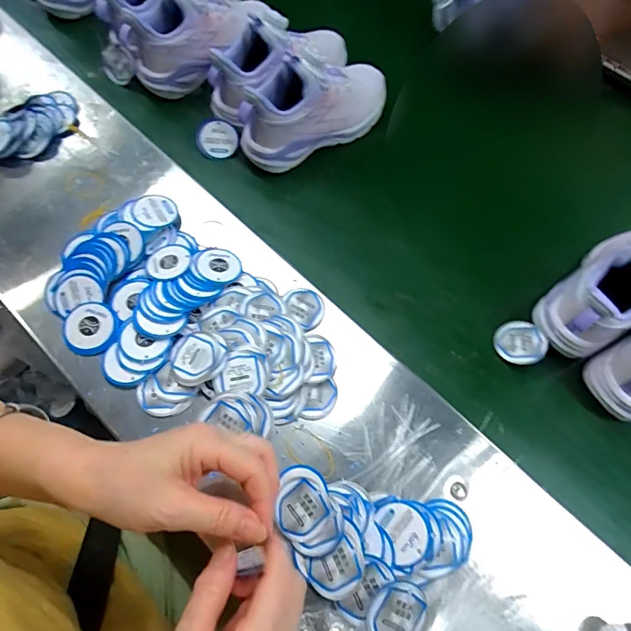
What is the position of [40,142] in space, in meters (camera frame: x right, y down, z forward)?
(-0.317, -0.200, 0.491)

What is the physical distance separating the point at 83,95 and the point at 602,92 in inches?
26.01

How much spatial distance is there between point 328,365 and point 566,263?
326 millimetres

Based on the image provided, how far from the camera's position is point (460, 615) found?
0.327m

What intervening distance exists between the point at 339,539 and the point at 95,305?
30.9cm

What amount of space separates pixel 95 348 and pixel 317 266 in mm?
249

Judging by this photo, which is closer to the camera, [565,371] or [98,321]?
[98,321]

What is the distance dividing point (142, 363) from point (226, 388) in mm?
85

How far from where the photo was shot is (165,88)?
555 millimetres

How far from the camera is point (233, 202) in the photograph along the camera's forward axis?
0.533 meters

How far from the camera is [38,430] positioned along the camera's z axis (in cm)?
28.0

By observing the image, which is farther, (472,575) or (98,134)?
(98,134)

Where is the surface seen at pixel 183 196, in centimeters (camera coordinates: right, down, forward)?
(-14.9, -13.5, 48.2)

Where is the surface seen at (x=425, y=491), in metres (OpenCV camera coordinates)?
(0.097, 0.156, 0.376)

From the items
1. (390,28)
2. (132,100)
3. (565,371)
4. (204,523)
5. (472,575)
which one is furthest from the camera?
(390,28)

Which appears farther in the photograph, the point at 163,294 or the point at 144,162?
the point at 144,162

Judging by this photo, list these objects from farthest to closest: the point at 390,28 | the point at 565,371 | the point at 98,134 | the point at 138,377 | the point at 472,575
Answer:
the point at 390,28 → the point at 98,134 → the point at 565,371 → the point at 138,377 → the point at 472,575

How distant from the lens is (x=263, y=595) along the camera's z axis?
0.244 m

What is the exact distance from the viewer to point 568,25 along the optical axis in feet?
1.678

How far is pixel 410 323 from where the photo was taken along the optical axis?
474 mm

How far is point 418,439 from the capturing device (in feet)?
1.287

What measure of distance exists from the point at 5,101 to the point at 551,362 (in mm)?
705

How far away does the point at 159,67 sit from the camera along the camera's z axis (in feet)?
1.812
